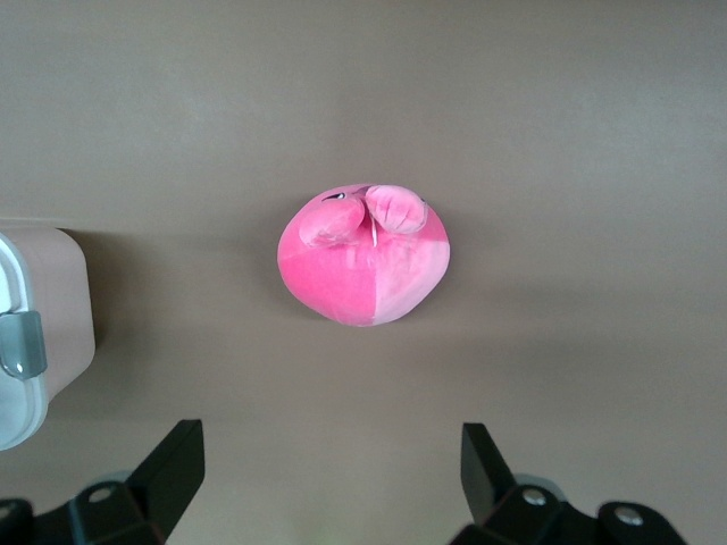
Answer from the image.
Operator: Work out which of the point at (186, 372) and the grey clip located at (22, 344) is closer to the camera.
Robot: the grey clip located at (22, 344)
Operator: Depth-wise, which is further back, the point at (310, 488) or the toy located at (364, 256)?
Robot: the point at (310, 488)
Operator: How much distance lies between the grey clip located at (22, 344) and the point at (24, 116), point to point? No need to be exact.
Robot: 29cm
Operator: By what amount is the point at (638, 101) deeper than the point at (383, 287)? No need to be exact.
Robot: 10cm
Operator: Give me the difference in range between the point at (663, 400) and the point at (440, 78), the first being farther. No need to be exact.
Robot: 9cm
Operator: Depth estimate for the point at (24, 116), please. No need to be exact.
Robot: 51cm
